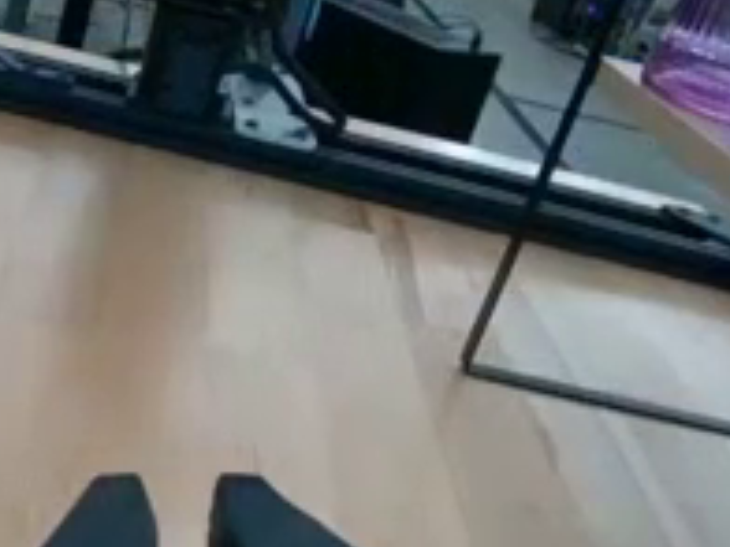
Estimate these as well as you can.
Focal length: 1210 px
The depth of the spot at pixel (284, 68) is 78.5 cm.
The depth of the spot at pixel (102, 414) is 43.1 cm.
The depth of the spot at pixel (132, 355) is 48.2 cm.
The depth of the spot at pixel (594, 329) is 67.8 cm.
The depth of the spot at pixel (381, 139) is 82.4 cm.
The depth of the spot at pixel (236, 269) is 60.1 cm.
